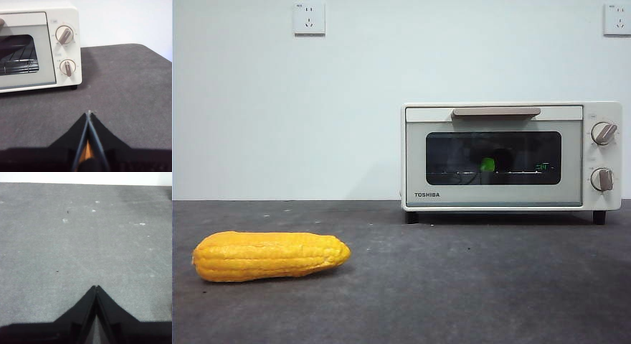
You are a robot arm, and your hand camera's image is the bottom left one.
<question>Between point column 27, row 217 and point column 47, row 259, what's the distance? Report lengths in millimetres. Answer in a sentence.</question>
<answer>The segment joining point column 27, row 217 and point column 47, row 259 has a length of 189 mm.</answer>
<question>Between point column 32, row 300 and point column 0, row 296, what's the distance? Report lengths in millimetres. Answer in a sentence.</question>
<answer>The segment joining point column 32, row 300 and point column 0, row 296 has a length of 49 mm.</answer>
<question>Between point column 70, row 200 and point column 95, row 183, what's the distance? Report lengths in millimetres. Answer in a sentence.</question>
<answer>The segment joining point column 70, row 200 and point column 95, row 183 has a length of 215 mm.</answer>
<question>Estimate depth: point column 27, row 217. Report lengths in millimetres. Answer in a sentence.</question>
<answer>The z-distance from the camera to point column 27, row 217 is 447 mm.</answer>
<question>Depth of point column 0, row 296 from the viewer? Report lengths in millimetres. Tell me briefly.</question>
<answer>The depth of point column 0, row 296 is 254 mm.</answer>
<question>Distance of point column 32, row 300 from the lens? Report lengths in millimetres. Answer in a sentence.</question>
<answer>In camera coordinates, point column 32, row 300 has a depth of 247 mm.</answer>
